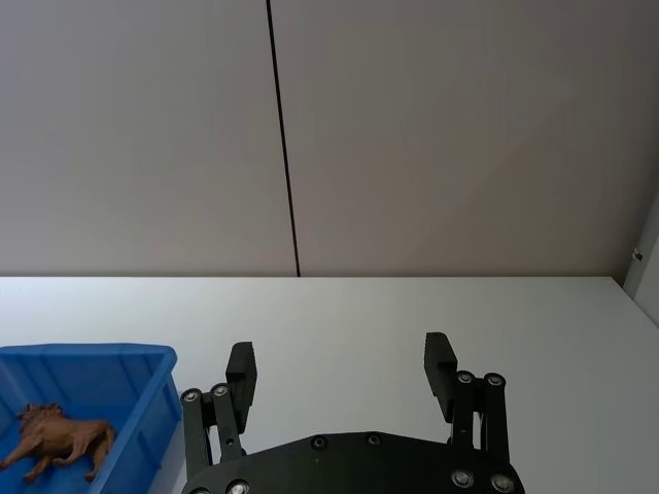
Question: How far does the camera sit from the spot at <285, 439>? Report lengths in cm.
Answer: Estimated at 35.6 cm.

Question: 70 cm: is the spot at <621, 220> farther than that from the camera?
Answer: Nope

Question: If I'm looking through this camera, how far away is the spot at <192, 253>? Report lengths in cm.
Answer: About 58.2 cm.

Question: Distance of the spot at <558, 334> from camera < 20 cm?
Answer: Nope

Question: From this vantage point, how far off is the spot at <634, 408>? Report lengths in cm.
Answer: Depth: 36.3 cm.

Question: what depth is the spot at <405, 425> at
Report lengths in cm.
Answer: The camera is 36.1 cm from the spot at <405, 425>.

